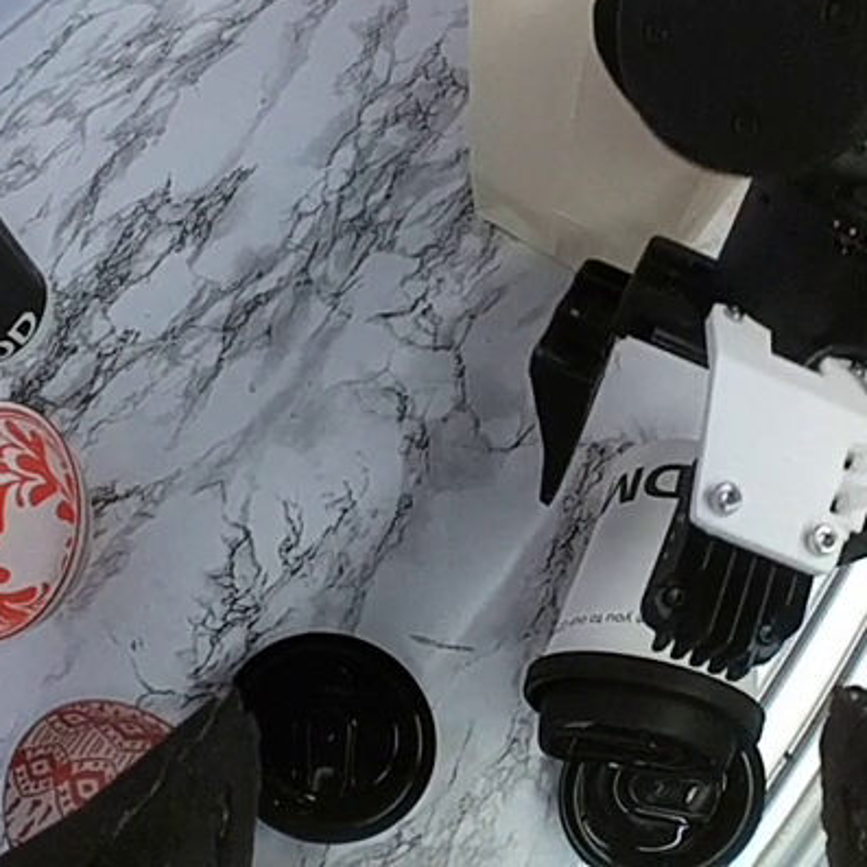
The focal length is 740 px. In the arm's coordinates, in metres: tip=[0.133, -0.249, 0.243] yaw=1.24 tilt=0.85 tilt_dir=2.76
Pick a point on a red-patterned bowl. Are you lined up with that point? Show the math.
Red-patterned bowl: at (88, 741)
Spot straight below the gripper: (511, 691)
Gap right in the image ≈ -0.182 m
Gap up in the image ≈ -0.036 m
Image right, in the arm's axes = (cos(yaw), sin(yaw)) = (cos(1.24), sin(1.24)) = (0.325, 0.946)
Image up, in the arm's axes = (-sin(yaw), cos(yaw)) = (-0.946, 0.325)
Move = gap right × image right + gap up × image up = -0.182 × (0.325, 0.946) + (-0.036) × (-0.946, 0.325) = (-0.025, -0.184) m
New position = tip + move = (0.133, -0.249) + (-0.025, -0.184) = (0.108, -0.433) m
Length of the move = √((-0.025)² + (-0.184)²) = 0.186 m
Lined up (within 0.02 m)? 0.186 ≥ 0.02, so no
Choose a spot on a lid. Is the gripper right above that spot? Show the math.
Lid: at (346, 719)
Spot straight below the gripper: (511, 691)
Gap right in the image ≈ -0.070 m
Gap up in the image ≈ -0.014 m
Image right, in the arm's axes = (cos(yaw), sin(yaw)) = (cos(1.24), sin(1.24)) = (0.325, 0.946)
Image up, in the arm's axes = (-sin(yaw), cos(yaw)) = (-0.946, 0.325)
Move = gap right × image right + gap up × image up = -0.070 × (0.325, 0.946) + (-0.014) × (-0.946, 0.325) = (-0.010, -0.071) m
New position = tip + move = (0.133, -0.249) + (-0.010, -0.071) = (0.123, -0.320) m
Length of the move = √((-0.010)² + (-0.071)²) = 0.072 m
Lined up (within 0.02 m)? 0.072 ≥ 0.02, so no
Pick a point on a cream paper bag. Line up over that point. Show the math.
Cream paper bag: at (573, 177)
Spot straight below the gripper: (511, 691)
Gap right in the image ≈ 0.026 m
Gap up in the image ≈ 0.216 m
Image right, in the arm's axes = (cos(yaw), sin(yaw)) = (cos(1.24), sin(1.24)) = (0.325, 0.946)
Image up, in the arm's axes = (-sin(yaw), cos(yaw)) = (-0.946, 0.325)
Move = gap right × image right + gap up × image up = 0.026 × (0.325, 0.946) + 0.216 × (-0.946, 0.325) = (-0.196, 0.095) m
New position = tip + move = (0.133, -0.249) + (-0.196, 0.095) = (-0.063, -0.154) m
Length of the move = √((-0.196)² + 0.095²) = 0.218 m
Already lined up (within 0.02 m)? 0.218 ≥ 0.02, so no
